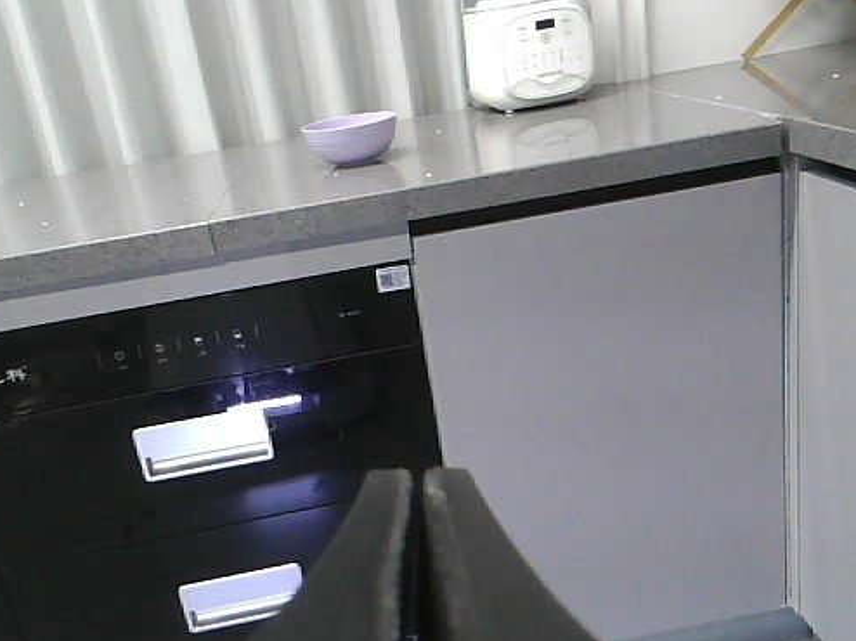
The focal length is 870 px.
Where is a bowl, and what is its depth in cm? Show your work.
Position in the image: (356, 137)
Edges: (310, 147), (393, 132)
Size in the image = √((393 - 310)² + (147 - 132)²) = 84 px
Real size ≈ 11.6 cm
Distance = focal length × real size / size in the image = 870 × 11.6 / 84 = 120.1 cm
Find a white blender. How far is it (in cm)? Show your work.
Position in the image: (525, 2)
Edges: (464, 21), (588, 13)
Size in the image = √((588 - 464)² + (21 - 13)²) = 124 px
Real size ≈ 20.6 cm
Distance = focal length × real size / size in the image = 870 × 20.6 / 124 = 144.5 cm
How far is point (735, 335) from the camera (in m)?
1.130
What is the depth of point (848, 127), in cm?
92.9
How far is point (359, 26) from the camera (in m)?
1.594
